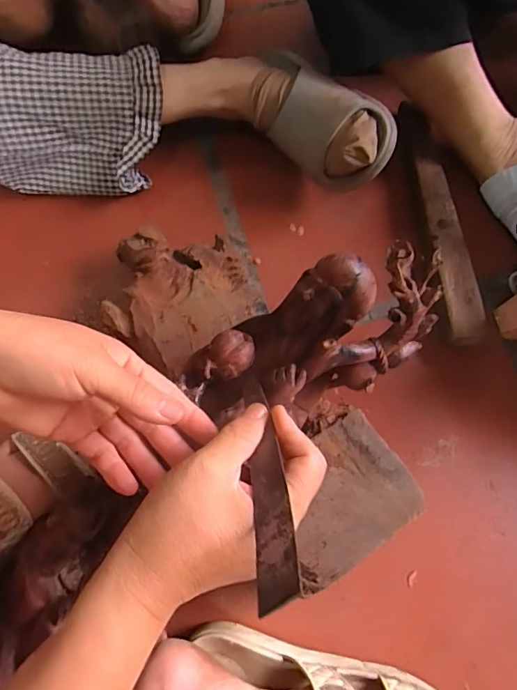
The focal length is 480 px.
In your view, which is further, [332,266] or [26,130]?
[26,130]

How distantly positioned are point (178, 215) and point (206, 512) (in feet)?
1.45

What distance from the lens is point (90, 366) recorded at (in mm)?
258

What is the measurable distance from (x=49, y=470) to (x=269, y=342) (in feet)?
0.81

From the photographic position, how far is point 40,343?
0.829 ft

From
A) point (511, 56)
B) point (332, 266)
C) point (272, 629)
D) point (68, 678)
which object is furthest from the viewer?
point (511, 56)

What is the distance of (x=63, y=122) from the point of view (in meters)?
0.53

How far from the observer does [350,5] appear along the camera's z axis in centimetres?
49.5

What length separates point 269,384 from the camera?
31.9 cm

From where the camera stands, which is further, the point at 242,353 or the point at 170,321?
the point at 170,321

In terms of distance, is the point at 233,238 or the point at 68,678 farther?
the point at 233,238

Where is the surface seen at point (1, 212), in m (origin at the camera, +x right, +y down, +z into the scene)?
(-0.314, -0.161, 0.582)

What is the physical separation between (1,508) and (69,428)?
0.16 metres

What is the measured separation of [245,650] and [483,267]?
18.52 inches

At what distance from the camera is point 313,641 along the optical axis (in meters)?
0.42

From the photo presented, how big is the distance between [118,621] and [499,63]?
783mm

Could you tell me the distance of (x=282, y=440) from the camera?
26.7cm

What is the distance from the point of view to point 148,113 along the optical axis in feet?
1.77

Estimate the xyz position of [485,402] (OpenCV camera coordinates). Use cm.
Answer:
(23.8, 6.0, 50.0)

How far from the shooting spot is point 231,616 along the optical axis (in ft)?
1.41

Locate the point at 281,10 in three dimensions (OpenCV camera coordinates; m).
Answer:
(0.035, -0.502, 0.716)

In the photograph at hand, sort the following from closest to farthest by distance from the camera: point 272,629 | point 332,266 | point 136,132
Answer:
point 332,266 → point 272,629 → point 136,132

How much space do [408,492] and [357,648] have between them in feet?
0.52
